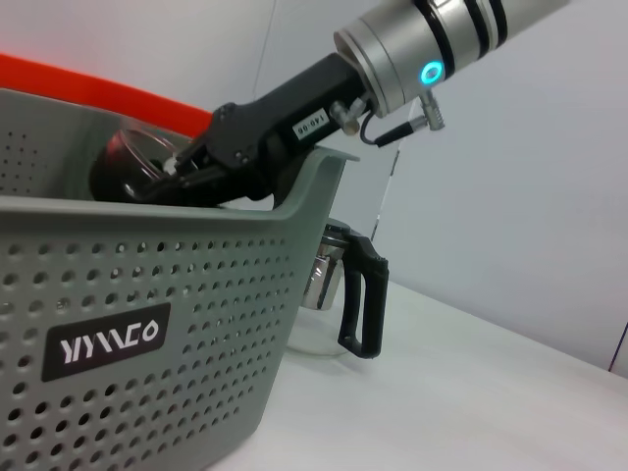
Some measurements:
<question>is the spot at x=363, y=25 behind the bin wall at pixel x=147, y=295 depth-wise
True or false? Answer "absent" if you can't see it.</question>
<answer>true</answer>
<question>Length of the straight line joining the spot at x=365, y=85 and the spot at x=270, y=236, in m?</question>
<answer>0.103 m</answer>
